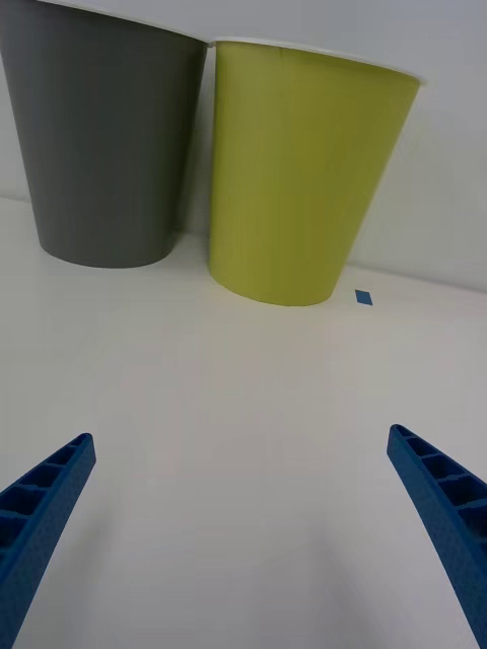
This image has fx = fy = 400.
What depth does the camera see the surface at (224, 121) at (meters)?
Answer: 0.367 m
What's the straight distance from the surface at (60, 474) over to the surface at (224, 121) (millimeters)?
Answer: 339 mm
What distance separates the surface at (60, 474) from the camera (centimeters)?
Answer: 12.9 cm
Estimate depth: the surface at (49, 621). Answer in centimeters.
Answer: 15.9 cm
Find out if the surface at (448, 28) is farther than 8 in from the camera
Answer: yes
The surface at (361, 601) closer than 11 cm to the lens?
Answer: no
